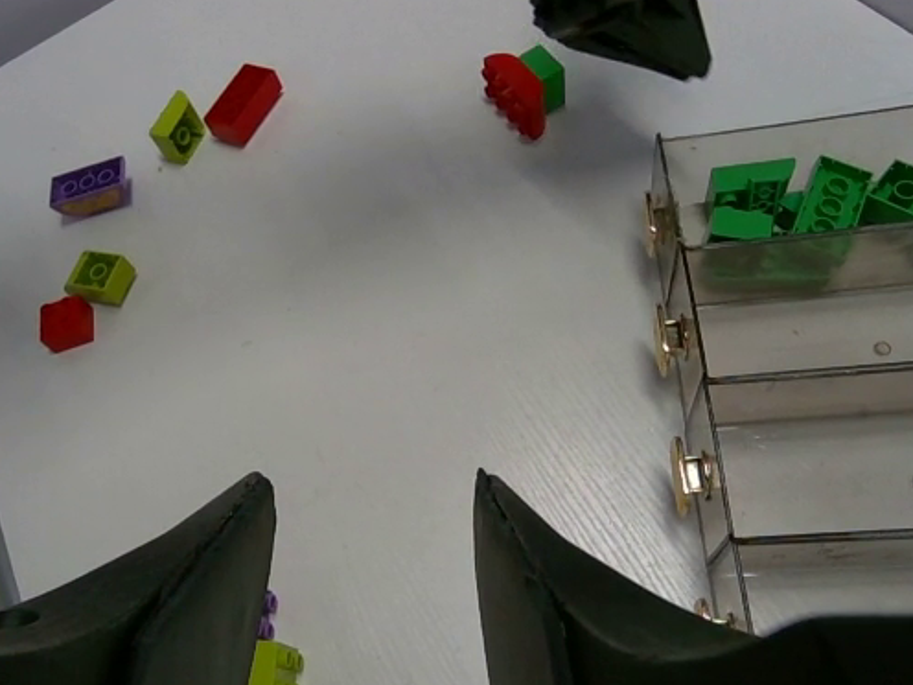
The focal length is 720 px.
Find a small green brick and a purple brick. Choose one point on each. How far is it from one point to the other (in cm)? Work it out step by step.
Small green brick: pixel (102, 278), depth ~ 52.8 cm
Purple brick: pixel (94, 188), depth ~ 56.7 cm
Offset across the image ~ 8.2 cm
Depth offset = 56.7 - 52.8 = 3.9 cm
Distance = sqrt(offset across the image**2 + depth offset**2) = sqrt(8.2**2 + 3.9**2) = 9.1 cm
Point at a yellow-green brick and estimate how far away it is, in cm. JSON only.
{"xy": [278, 661], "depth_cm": 37.5}
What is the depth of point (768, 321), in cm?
42.2
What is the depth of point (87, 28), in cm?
70.1
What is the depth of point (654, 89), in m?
0.512
